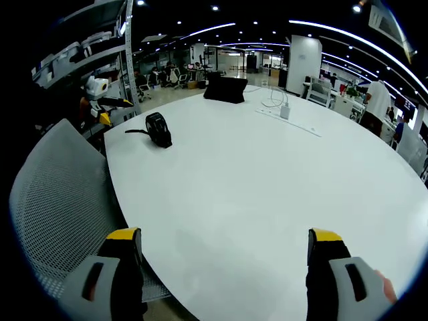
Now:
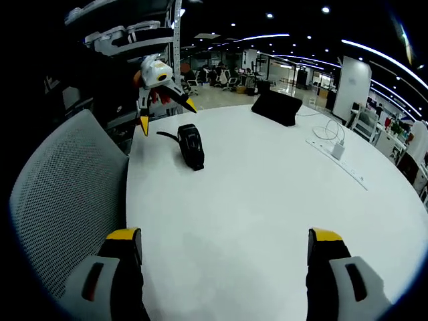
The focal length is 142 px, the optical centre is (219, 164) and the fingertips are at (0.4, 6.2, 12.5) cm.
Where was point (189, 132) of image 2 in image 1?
[156, 118]
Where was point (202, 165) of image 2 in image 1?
[170, 142]
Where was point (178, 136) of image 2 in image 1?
[146, 125]
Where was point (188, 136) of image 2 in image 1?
[156, 120]
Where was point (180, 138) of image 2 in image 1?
[149, 125]
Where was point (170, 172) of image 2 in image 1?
[144, 157]
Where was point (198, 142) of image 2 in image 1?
[164, 125]
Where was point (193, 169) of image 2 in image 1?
[164, 147]
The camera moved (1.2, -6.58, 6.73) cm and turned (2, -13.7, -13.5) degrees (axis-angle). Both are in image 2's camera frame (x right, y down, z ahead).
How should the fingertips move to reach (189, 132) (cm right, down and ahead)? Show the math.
In image 1: (156, 118)
Lens distortion: too large to triangulate
Estimated depth ≈ 29.9 cm
Right of the camera ≈ -6.6 cm
Down from the camera ≈ -6.8 cm
Offset = (right, down, depth) − fingertips = (-6.6, -6.8, 29.9) − (0.4, 6.2, 12.5) = (-7.0, -13.0, 17.4) cm
Between the fingers? no
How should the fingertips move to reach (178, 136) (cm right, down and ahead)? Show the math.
In image 1: (146, 125)
Lens distortion: too large to triangulate
Estimated depth ≈ 33.5 cm
Right of the camera ≈ -10.3 cm
Down from the camera ≈ -6.9 cm
Offset = (right, down, depth) − fingertips = (-10.3, -6.9, 33.5) − (0.4, 6.2, 12.5) = (-10.7, -13.1, 21.0) cm
Between the fingers? no
